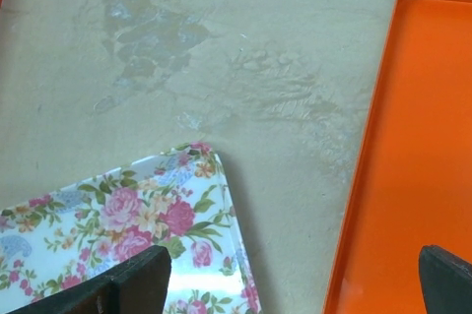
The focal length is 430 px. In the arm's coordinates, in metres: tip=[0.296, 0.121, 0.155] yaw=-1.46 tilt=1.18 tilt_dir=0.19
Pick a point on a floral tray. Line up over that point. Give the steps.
Floral tray: pixel (18, 255)
Where the gripper would land: (335, 290)
Error right in the picture ≈ -0.245 m
Error up in the picture ≈ 0.031 m
Picture right, in the arm's axes = (cos(yaw), sin(yaw)) = (cos(-1.46), sin(-1.46)) = (0.111, -0.994)
Picture up, in the arm's axes = (-sin(yaw), cos(yaw)) = (0.994, 0.111)
Move = error right × picture right + error up × picture up = -0.245 × (0.111, -0.994) + 0.031 × (0.994, 0.111) = (0.004, 0.247) m
Target = tip + move = (0.296, 0.121) + (0.004, 0.247) = (0.300, 0.368) m
Distance to move = √(0.004² + 0.247²) = 0.247 m
Already lined up (within 0.02 m)? 0.247 ≥ 0.02, so no
